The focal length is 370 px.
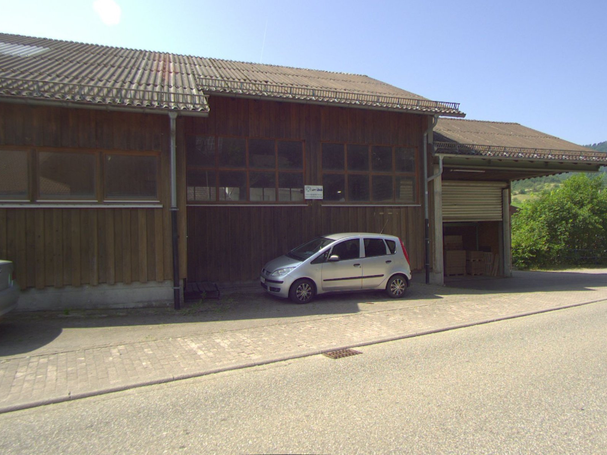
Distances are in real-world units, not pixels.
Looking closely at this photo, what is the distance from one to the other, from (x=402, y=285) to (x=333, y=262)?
1981mm

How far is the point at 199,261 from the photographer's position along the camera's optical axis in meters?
10.1

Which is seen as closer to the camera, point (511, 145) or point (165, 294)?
point (165, 294)

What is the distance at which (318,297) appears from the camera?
8.91 meters

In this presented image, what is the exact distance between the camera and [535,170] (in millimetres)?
17899

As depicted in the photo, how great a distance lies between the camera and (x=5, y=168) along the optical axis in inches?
313

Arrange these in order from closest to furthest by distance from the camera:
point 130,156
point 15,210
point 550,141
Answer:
point 15,210 → point 130,156 → point 550,141

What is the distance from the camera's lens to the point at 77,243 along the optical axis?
7129mm

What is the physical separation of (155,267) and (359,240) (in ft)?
15.4

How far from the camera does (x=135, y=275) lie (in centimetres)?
744

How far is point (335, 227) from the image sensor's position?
11.5 m

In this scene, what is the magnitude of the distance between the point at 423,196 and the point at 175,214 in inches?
320

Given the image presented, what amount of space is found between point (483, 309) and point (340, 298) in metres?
3.05

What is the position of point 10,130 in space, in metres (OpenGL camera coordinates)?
(-5.45, 1.74, -6.75)

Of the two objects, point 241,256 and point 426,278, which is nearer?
point 241,256

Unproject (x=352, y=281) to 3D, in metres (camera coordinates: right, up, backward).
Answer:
(1.16, -1.24, -8.99)

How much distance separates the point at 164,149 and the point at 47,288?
3.42 m

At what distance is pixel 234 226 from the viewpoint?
1041cm

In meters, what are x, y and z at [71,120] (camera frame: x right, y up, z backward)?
(-4.54, 2.02, -7.16)

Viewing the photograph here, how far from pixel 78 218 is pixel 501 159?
1388 cm

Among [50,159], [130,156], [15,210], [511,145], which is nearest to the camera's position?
[15,210]

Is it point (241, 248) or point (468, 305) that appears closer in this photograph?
point (468, 305)

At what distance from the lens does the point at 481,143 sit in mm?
13641
